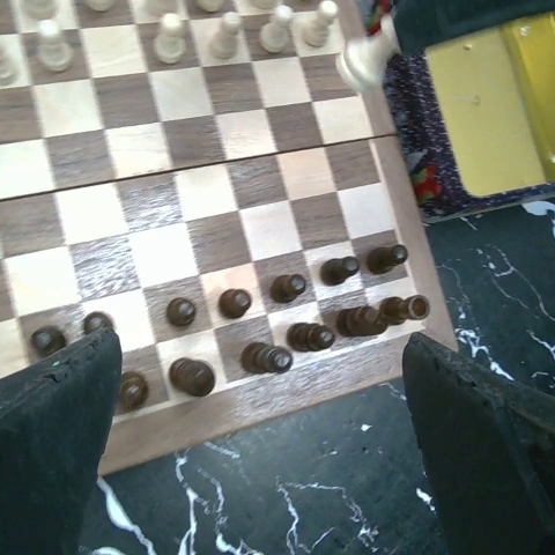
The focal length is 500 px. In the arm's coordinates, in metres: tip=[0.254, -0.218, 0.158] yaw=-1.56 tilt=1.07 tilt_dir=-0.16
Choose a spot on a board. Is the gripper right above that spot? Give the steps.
Board: at (119, 118)
Going straight down, the gripper lands at: (198, 353)
Offset right in the picture ≈ -0.046 m
Offset up in the picture ≈ 0.126 m
Picture right, in the arm's axes = (cos(yaw), sin(yaw)) = (cos(-1.56), sin(-1.56)) = (0.011, -1.000)
Picture up, in the arm's axes = (-sin(yaw), cos(yaw)) = (1.000, 0.011)
Move = offset right · picture right + offset up · picture up = -0.046 · (0.011, -1.000) + 0.126 · (1.000, 0.011) = (0.125, 0.047) m
Target = tip + move = (0.254, -0.218) + (0.125, 0.047) = (0.379, -0.171) m
Distance to move = √(0.125² + 0.047²) = 0.134 m
Lined up (within 0.02 m)? 0.134 ≥ 0.02, so no
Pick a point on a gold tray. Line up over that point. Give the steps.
Gold tray: at (545, 104)
Going straight down, the gripper lands at: (198, 353)
Offset right in the picture ≈ 0.263 m
Offset up in the picture ≈ 0.190 m
Picture right, in the arm's axes = (cos(yaw), sin(yaw)) = (cos(-1.56), sin(-1.56)) = (0.011, -1.000)
Picture up, in the arm's axes = (-sin(yaw), cos(yaw)) = (1.000, 0.011)
Move = offset right · picture right + offset up · picture up = 0.263 · (0.011, -1.000) + 0.190 · (1.000, 0.011) = (0.193, -0.261) m
Target = tip + move = (0.254, -0.218) + (0.193, -0.261) = (0.447, -0.479) m
Distance to move = √(0.193² + (-0.261)²) = 0.325 m
Lined up to begin with (within 0.02 m)? 0.325 ≥ 0.02, so no
